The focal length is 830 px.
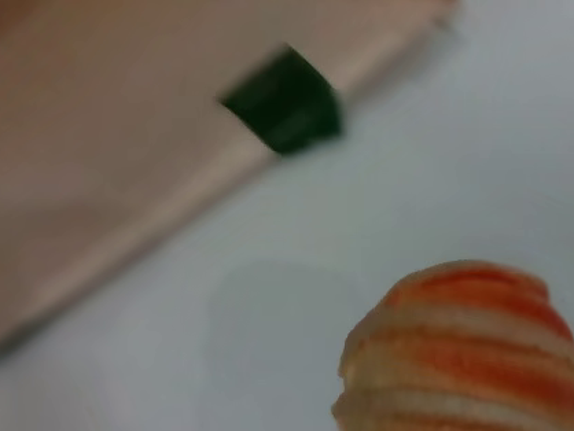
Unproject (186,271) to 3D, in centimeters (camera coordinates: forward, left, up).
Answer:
(31.6, 3.9, -2.1)

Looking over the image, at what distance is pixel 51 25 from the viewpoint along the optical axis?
373 mm

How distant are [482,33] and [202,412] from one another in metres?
0.210

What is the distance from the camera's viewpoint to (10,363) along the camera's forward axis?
0.975 ft

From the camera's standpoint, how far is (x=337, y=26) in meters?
0.374

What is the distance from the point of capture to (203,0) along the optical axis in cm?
38.4

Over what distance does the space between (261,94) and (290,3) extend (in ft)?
0.175

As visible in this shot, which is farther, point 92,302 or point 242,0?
point 242,0

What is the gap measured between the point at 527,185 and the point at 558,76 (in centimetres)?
6.0

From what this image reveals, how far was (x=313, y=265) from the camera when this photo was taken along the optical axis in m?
0.318

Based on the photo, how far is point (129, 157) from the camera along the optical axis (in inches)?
13.31

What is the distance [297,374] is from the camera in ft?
0.968

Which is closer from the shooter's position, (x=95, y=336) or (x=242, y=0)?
(x=95, y=336)

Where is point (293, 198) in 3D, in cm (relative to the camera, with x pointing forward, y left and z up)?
(33.3, -0.2, 0.7)

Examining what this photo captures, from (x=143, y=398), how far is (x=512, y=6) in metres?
0.241

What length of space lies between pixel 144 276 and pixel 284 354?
6.2 centimetres

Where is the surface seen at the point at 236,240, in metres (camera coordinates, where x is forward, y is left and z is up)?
(0.323, 0.020, -0.010)

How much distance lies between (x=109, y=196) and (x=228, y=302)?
0.066 m

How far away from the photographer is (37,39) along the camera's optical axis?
369mm

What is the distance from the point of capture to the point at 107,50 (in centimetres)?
36.7

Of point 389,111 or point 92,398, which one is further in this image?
point 389,111
